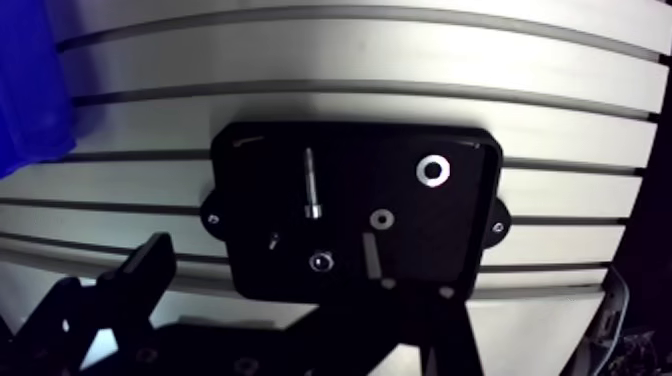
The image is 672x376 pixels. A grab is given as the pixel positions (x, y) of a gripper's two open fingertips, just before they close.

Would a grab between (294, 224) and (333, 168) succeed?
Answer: No

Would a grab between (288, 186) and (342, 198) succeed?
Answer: Yes

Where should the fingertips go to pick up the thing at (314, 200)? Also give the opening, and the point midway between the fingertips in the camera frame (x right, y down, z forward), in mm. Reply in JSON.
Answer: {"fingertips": [[275, 188], [354, 191]], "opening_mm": 57, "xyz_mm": [-12, -6, 274]}

